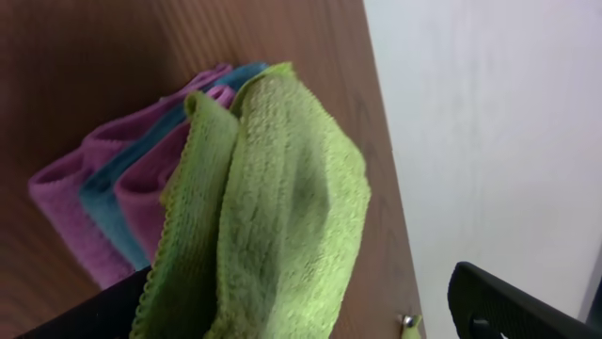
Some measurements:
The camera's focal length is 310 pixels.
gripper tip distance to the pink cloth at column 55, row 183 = 12.9 centimeters
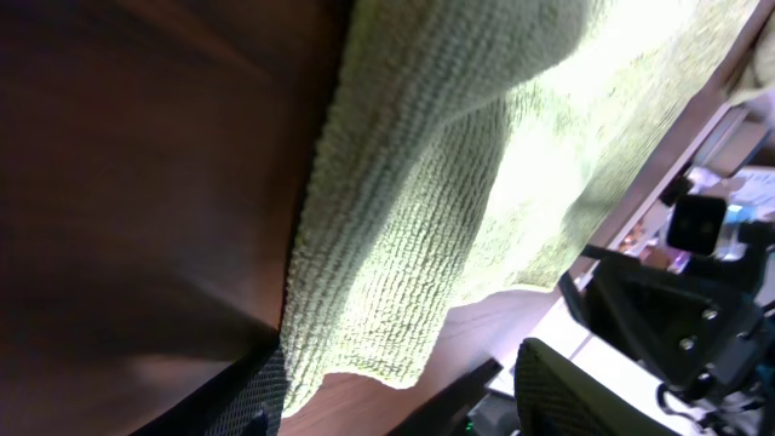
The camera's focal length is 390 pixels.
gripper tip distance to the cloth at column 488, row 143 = 5.8 centimeters
